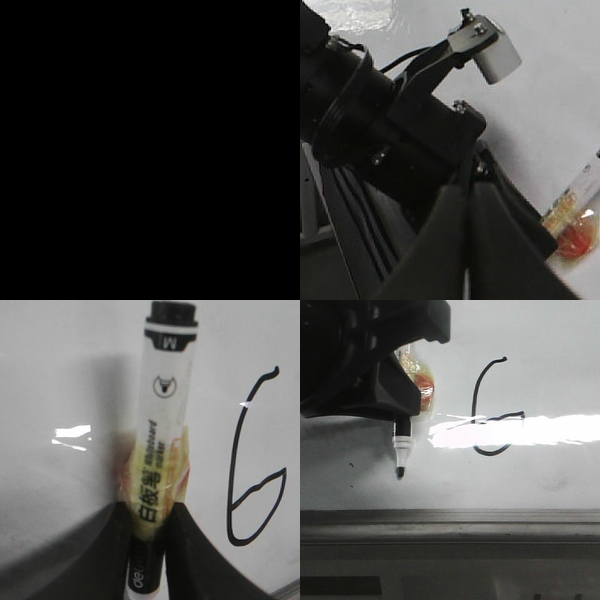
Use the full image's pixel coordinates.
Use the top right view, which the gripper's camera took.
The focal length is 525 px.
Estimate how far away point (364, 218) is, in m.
0.670
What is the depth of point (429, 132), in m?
0.288
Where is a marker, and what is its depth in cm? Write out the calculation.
Position in the image: (589, 183)
Edge pixels: (573, 180), (593, 196)
Apparent span = sqrt((593 - 573)^2 + (196 - 180)^2) = 26 px
Physical span ≈ 1.6 cm
Distance from the camera = focal length * physical span / apparent span = 525 * 1.6 / 26 = 32.3 cm
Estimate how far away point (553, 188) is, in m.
0.371
